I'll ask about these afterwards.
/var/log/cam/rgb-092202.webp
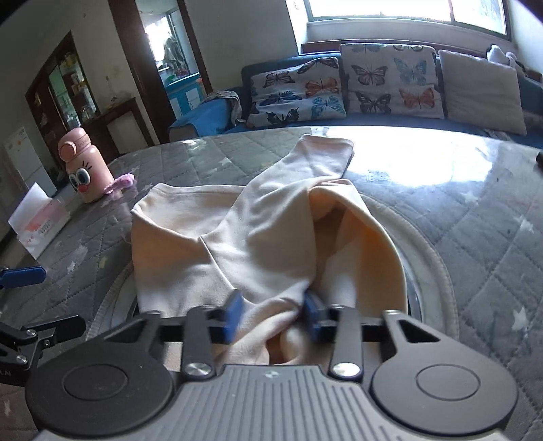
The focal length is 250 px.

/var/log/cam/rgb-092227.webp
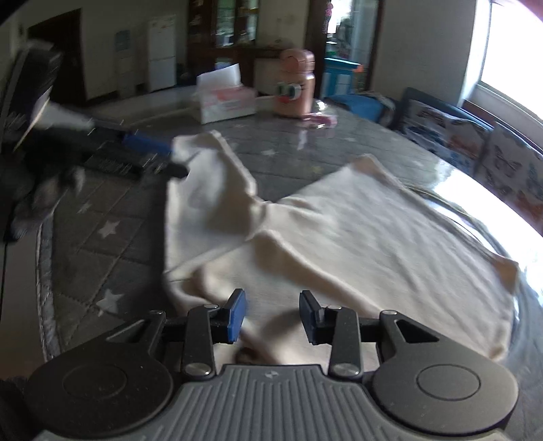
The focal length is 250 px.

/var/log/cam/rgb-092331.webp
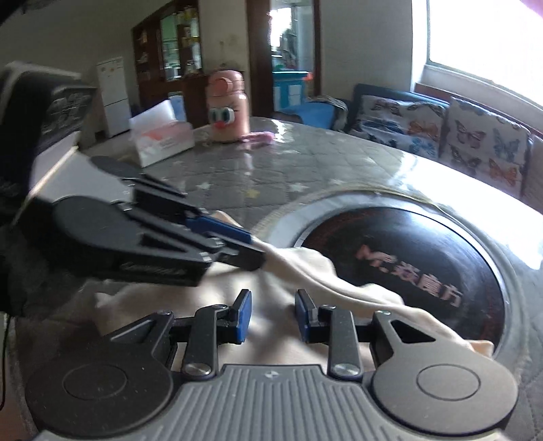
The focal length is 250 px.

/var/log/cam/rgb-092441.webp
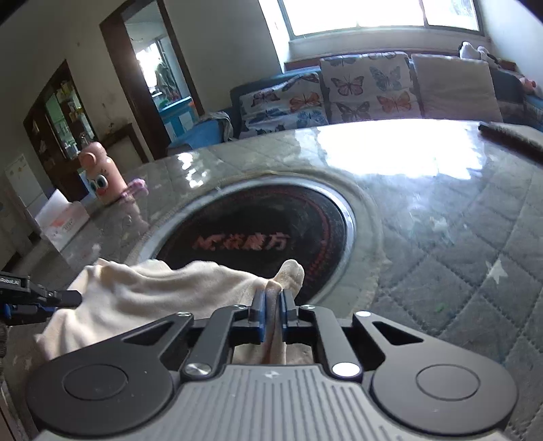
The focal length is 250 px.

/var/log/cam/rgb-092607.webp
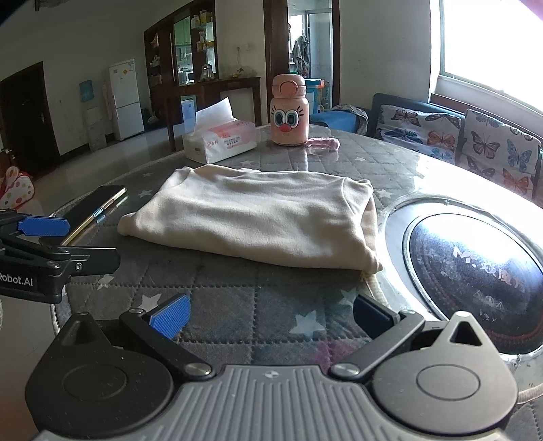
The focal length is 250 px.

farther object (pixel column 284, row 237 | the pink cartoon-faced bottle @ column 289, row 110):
pink cartoon-faced bottle @ column 289, row 110
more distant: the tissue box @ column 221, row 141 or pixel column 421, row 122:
pixel column 421, row 122
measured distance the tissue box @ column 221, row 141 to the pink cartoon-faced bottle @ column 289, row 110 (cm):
15
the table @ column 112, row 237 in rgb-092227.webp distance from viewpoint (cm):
22
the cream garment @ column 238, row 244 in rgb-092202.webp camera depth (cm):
20
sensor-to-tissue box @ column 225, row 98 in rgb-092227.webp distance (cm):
43
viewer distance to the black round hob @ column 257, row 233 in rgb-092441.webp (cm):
28
